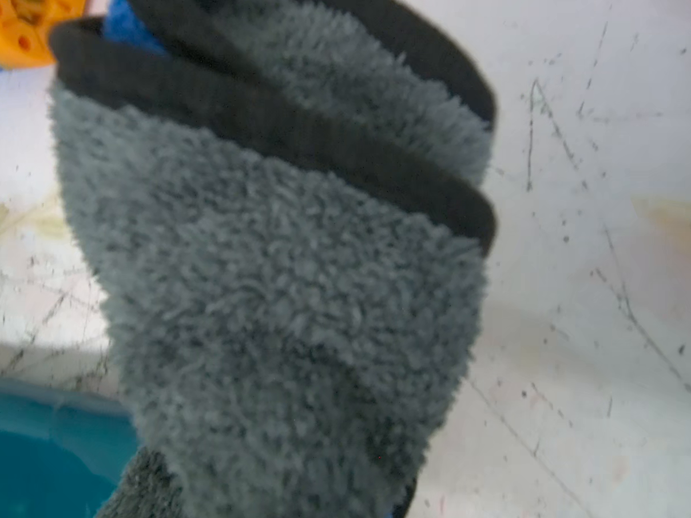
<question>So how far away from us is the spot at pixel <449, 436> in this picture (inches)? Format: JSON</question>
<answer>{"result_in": 7.3}</answer>
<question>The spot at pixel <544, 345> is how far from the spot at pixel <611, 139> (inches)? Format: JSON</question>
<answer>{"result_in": 3.7}</answer>
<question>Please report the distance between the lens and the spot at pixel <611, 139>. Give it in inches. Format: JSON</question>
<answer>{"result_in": 7.5}</answer>
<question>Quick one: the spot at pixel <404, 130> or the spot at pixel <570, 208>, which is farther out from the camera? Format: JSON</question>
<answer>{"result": "spot at pixel <570, 208>"}</answer>
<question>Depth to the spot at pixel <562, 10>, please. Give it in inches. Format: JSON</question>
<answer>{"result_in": 7.8}</answer>
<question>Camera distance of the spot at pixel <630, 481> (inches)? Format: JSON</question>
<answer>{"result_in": 7.0}</answer>
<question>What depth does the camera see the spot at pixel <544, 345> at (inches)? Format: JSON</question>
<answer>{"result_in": 7.4}</answer>
